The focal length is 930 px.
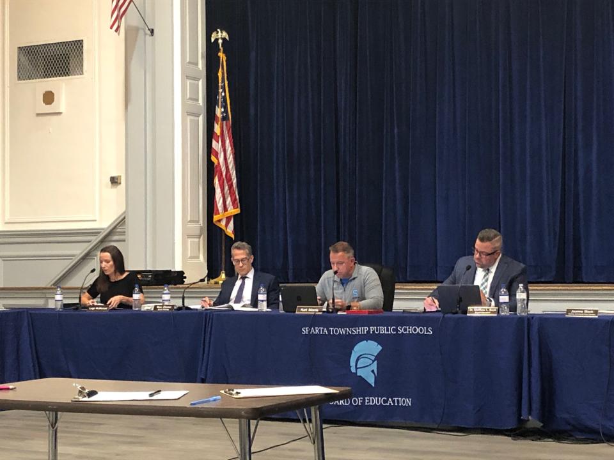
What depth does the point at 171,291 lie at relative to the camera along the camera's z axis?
29.3ft

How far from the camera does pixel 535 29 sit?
917 centimetres

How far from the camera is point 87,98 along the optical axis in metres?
10.8

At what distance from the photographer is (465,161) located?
31.1 feet

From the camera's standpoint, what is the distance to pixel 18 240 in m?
11.0

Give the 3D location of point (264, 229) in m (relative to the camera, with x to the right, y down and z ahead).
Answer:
(-0.47, 0.00, 10.38)

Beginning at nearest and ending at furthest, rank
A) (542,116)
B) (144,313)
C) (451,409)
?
(451,409) → (144,313) → (542,116)

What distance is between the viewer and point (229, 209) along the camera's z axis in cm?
986

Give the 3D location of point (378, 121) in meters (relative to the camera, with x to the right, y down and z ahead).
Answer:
(0.77, -1.17, 9.95)

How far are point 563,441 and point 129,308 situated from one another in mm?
3365

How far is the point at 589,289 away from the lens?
762 centimetres

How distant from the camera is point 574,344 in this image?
513 cm

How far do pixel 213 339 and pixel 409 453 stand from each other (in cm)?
172

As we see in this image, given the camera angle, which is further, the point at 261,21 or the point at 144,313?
the point at 261,21

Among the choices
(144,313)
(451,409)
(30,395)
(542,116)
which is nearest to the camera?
(30,395)

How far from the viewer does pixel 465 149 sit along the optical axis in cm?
950

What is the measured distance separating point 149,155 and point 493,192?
3.62 metres

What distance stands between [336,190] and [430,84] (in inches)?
59.8

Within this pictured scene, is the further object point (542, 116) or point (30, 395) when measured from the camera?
point (542, 116)

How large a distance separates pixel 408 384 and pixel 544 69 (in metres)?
4.71

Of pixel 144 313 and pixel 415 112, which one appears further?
pixel 415 112

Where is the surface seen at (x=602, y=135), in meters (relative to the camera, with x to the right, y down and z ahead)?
(2.82, -0.90, 8.89)

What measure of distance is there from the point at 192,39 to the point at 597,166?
440 centimetres
